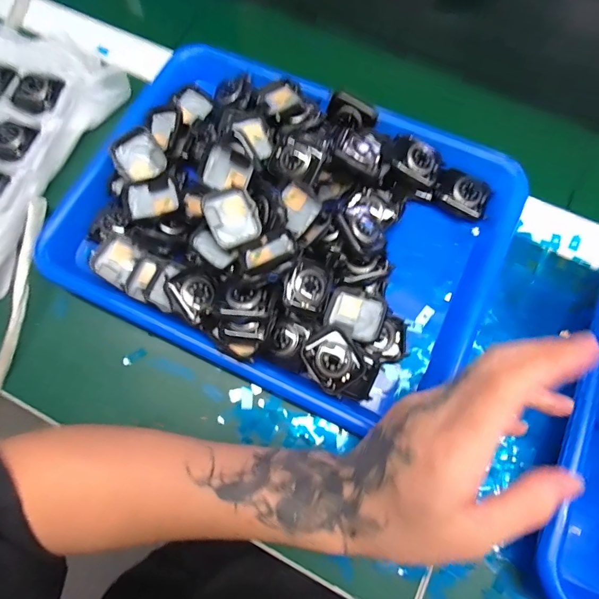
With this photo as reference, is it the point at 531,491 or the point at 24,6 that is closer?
the point at 531,491

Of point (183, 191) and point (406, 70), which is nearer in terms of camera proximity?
point (183, 191)

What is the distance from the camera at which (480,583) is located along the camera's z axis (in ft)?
0.89

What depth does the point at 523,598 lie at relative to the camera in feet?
0.88

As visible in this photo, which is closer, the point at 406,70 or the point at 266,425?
the point at 266,425

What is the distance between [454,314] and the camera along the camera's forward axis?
0.32m

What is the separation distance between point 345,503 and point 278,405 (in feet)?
0.34

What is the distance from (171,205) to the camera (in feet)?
1.05

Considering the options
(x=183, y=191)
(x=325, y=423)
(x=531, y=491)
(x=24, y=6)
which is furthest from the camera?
(x=24, y=6)

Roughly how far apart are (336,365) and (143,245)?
0.18 metres

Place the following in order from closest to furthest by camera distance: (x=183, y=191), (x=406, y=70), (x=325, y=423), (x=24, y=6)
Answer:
(x=325, y=423) → (x=183, y=191) → (x=24, y=6) → (x=406, y=70)

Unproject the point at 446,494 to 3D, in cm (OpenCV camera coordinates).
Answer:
(6.7, 8.9, 18.5)

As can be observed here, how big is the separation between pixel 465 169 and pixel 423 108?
1861 mm

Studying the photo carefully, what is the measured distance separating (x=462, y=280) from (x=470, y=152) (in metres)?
0.11

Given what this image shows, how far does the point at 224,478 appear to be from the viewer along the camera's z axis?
234mm

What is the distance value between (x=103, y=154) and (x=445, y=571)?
40.7cm

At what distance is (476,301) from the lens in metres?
0.30

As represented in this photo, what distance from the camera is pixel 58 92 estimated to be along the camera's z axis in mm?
359

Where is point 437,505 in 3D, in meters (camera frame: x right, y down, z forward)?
(0.063, 0.094, 0.187)

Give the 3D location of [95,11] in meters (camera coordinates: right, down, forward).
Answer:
(-0.434, -0.615, 0.872)

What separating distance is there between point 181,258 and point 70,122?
0.17 m

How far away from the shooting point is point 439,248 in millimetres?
334

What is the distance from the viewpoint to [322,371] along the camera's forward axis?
0.28 meters
